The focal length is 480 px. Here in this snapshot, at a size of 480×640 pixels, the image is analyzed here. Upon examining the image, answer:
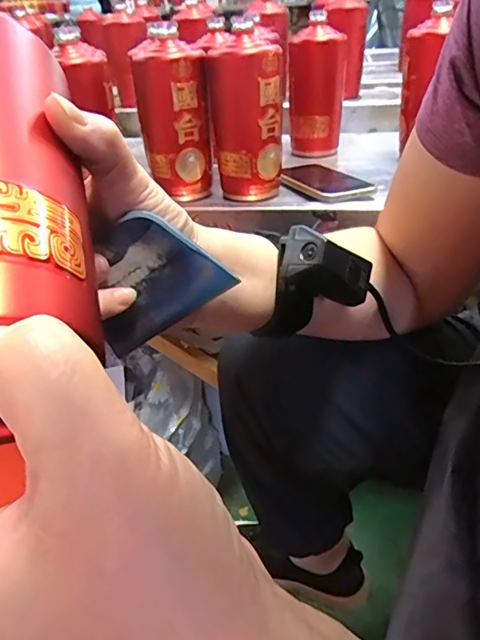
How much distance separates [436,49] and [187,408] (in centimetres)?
66.2

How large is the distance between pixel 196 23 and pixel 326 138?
17.74 inches

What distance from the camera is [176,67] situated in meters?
0.54

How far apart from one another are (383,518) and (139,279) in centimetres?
82.9

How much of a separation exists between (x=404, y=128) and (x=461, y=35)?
1.499ft

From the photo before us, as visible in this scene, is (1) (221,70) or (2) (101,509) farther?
(1) (221,70)

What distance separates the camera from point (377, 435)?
39.9 centimetres

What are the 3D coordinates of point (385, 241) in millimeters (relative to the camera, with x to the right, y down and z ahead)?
(111, -60, 369)

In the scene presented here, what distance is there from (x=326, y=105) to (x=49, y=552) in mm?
754

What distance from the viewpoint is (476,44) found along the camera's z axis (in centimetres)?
25.0

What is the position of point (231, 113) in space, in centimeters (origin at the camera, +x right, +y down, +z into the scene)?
(-1.0, -24.3, 57.1)

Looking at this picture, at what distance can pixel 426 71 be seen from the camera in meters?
0.64

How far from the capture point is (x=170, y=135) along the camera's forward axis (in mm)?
627

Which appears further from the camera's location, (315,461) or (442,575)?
(315,461)

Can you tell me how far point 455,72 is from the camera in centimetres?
26.1

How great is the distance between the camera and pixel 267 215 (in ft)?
1.86

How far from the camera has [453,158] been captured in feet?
0.95

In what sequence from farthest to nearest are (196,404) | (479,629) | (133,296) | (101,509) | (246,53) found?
1. (196,404)
2. (246,53)
3. (479,629)
4. (133,296)
5. (101,509)

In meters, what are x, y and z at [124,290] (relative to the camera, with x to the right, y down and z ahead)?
(-0.058, -0.015, 0.244)

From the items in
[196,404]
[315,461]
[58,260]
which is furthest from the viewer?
[196,404]

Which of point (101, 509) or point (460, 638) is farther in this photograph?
point (460, 638)

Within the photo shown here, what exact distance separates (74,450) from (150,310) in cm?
15.8

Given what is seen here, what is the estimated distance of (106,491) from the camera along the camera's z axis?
0.10 metres
